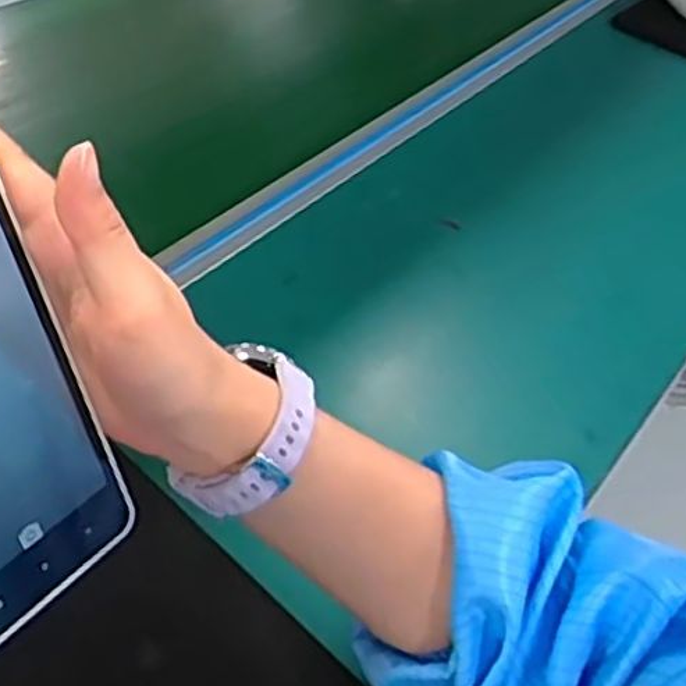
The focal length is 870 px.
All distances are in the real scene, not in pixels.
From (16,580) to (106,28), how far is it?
917mm

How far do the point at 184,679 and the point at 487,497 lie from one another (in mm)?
183

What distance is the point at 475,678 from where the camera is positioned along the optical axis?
1.166 feet

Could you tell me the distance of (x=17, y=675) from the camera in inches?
16.39

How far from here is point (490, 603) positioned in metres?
0.345

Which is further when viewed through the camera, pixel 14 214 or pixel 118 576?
pixel 118 576

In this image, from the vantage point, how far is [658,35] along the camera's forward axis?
3.308ft

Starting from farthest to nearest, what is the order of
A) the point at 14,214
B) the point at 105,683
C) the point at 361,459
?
the point at 105,683 → the point at 361,459 → the point at 14,214

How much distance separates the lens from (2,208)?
0.912 ft

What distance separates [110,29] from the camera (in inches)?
41.85

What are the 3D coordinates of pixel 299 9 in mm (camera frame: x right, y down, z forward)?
(-85, -659, 1635)

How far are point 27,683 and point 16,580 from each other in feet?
0.430

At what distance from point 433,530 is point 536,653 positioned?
0.194ft

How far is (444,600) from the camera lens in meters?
0.356

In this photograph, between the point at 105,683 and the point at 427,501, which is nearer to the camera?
the point at 427,501

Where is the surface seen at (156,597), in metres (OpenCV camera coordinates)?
(-0.096, 0.127, 0.455)

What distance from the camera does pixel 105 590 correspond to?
44.9 centimetres

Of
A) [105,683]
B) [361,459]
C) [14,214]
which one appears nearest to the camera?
[14,214]

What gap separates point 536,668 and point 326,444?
4.69 inches

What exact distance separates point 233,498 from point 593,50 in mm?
941

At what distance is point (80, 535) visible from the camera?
328 mm

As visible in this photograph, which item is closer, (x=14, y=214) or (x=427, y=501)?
(x=14, y=214)

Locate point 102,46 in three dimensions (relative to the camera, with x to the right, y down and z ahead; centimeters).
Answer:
(-31.8, -39.1, 108.1)
